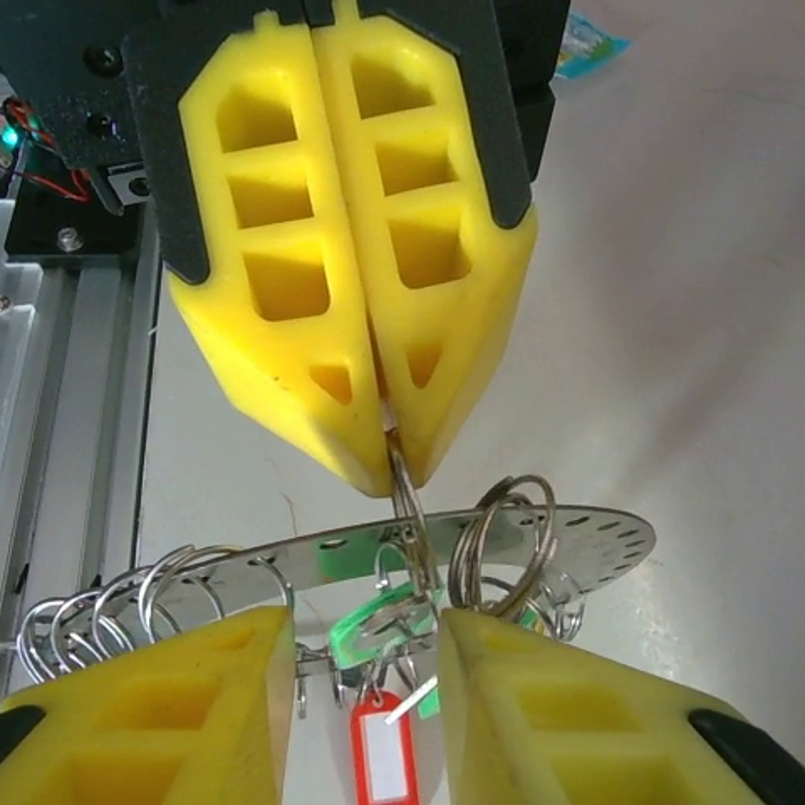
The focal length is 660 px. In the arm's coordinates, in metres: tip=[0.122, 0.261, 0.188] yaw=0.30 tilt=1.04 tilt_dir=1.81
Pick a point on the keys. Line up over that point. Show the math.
Keys: at (383, 750)
Going straight down, the gripper lands at: (317, 753)
Gap right in the picture ≈ 0.023 m
Gap up in the picture ≈ 0.000 m
Picture right, in the arm's axes = (cos(yaw), sin(yaw)) = (cos(0.30), sin(0.30)) = (0.955, 0.296)
Picture up, in the arm's axes = (-sin(yaw), cos(yaw)) = (-0.296, 0.955)
Move = gap right · picture right + gap up · picture up = 0.023 · (0.955, 0.296) + 0.000 · (-0.296, 0.955) = (0.022, 0.007) m
Goal = tip + move = (0.122, 0.261) + (0.022, 0.007) = (0.144, 0.268) m
Length of the move = √(0.022² + 0.007²) = 0.023 m
Lined up to begin with (within 0.02 m)? 0.023 ≥ 0.02, so no
